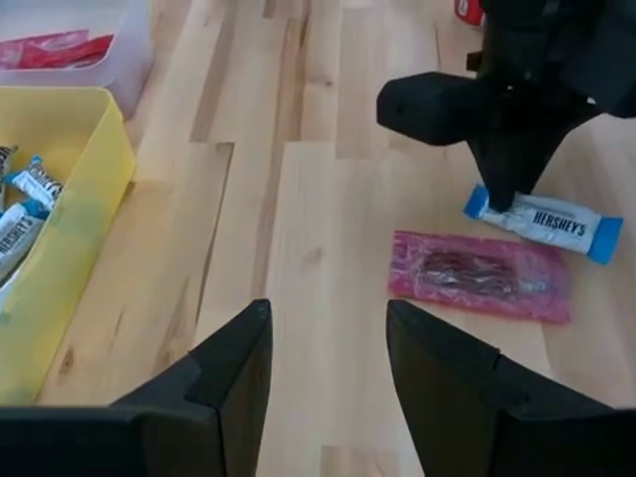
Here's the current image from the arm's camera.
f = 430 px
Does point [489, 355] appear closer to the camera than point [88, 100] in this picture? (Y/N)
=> Y
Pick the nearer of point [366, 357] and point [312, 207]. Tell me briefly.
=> point [366, 357]
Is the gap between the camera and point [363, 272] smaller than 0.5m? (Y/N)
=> Y
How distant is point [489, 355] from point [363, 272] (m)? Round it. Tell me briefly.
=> Close to 0.22m.
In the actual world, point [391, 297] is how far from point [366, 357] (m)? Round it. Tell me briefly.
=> Straight line: 0.04m.
